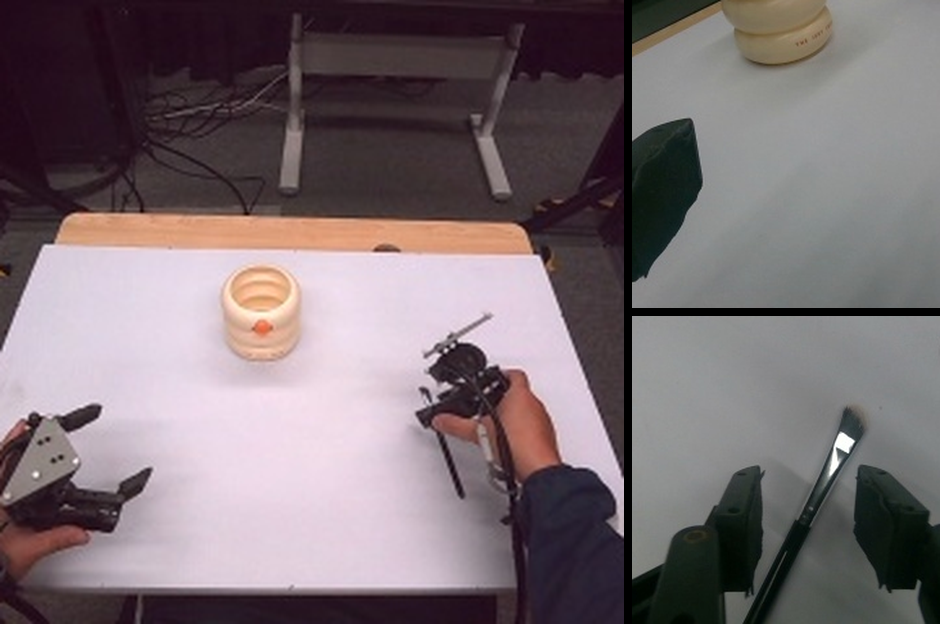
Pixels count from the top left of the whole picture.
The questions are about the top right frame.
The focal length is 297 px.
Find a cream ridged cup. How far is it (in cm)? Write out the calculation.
Location: (779, 22)
Endpoints: (730, 23), (831, 23)
Size in pixels = 831 − 730 = 101 px
Real size ≈ 9.5 cm
Distance = focal length × real size / size in pixels = 297 × 9.5 / 101 = 27.9 cm
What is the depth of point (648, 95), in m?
0.296
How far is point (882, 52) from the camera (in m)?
0.281
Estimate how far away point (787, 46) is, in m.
0.274
